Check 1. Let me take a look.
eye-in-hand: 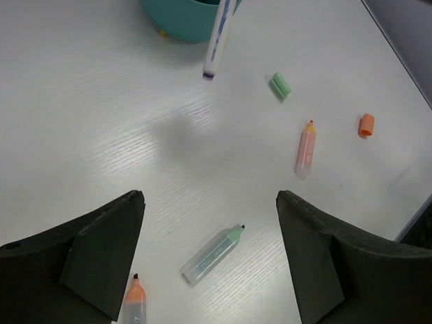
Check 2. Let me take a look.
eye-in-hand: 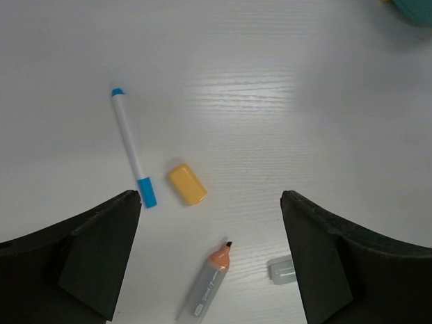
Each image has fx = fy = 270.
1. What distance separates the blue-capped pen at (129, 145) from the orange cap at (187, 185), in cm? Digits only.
6.9
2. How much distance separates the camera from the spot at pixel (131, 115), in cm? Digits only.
27.5
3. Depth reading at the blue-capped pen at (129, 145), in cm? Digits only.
27.1
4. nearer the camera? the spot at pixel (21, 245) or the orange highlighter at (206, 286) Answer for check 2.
spot at pixel (21, 245)
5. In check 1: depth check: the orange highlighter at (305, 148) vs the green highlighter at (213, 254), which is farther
orange highlighter
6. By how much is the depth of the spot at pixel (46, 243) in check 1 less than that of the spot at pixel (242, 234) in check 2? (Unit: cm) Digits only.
21.9
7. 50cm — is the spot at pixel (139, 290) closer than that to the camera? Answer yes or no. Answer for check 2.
Yes.
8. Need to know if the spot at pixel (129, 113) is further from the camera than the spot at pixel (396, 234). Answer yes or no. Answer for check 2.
No.
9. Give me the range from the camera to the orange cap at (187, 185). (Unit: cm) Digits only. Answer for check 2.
26.9
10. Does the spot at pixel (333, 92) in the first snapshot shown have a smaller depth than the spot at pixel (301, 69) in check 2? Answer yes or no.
No.
